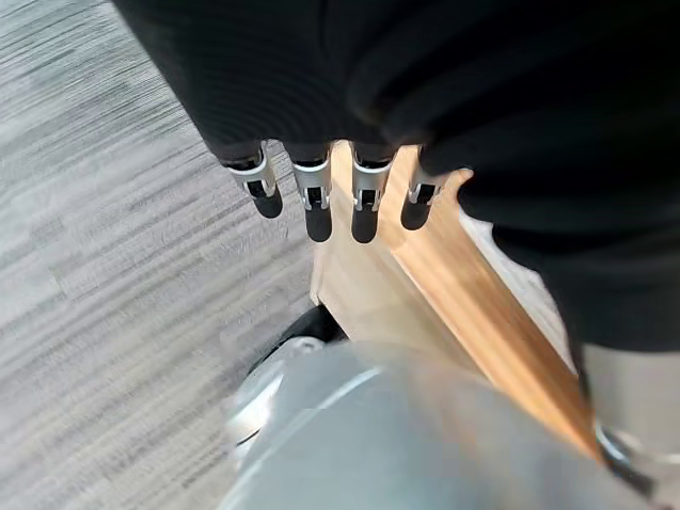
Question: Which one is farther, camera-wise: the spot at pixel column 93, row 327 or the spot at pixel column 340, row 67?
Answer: The spot at pixel column 93, row 327

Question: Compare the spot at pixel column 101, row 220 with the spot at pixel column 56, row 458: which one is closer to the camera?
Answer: The spot at pixel column 56, row 458

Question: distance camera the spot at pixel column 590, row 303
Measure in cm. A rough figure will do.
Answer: 9 cm

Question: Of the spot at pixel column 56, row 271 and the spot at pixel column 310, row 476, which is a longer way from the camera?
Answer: The spot at pixel column 56, row 271

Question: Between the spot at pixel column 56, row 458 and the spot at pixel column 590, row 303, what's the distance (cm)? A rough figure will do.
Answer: 70 cm

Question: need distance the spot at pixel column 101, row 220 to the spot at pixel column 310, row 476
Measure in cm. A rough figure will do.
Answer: 62 cm

